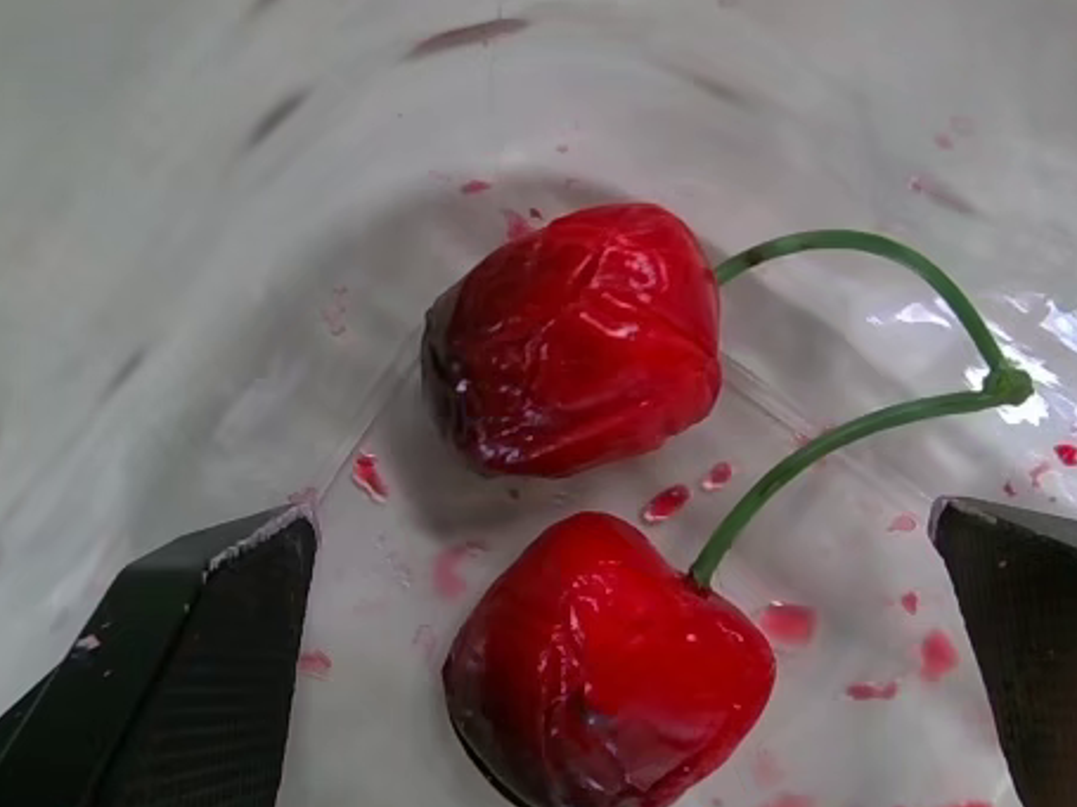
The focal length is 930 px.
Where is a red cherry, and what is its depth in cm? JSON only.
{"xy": [607, 680], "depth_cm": 9.1}
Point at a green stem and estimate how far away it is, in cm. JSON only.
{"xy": [1007, 384], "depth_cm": 11.1}
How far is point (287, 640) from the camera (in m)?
0.097
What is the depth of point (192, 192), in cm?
10.1
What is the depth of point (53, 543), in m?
0.100
